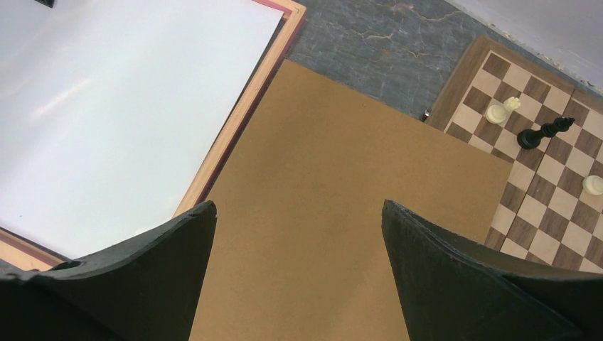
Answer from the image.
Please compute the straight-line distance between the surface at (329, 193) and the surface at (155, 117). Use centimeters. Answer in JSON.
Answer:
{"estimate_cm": 23.6}
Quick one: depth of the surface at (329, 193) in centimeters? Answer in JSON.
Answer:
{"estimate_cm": 35.4}
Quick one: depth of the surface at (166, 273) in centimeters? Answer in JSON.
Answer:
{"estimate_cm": 9.6}
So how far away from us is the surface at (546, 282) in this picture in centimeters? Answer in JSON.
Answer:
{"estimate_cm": 5.0}
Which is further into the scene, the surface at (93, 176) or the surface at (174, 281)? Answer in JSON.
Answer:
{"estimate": "surface at (93, 176)"}
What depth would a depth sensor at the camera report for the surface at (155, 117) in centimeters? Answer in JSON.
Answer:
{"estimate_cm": 38.3}
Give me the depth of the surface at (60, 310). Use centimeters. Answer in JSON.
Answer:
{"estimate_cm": 5.4}
